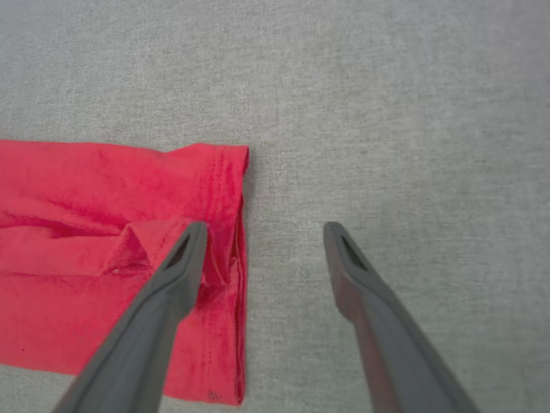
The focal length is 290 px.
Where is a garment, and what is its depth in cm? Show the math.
Pixel: (57, 218)
Endpoints: (58, 371), (63, 144)
Size in the image = √((63 - 58)² + (371 - 144)²) = 227 px
Actual size ≈ 14.1 cm
Depth = focal length × actual size / size in the image = 290 × 14.1 / 227 = 18.0 cm
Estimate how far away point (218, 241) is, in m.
0.151
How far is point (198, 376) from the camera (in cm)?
14.6
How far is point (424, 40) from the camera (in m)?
0.161
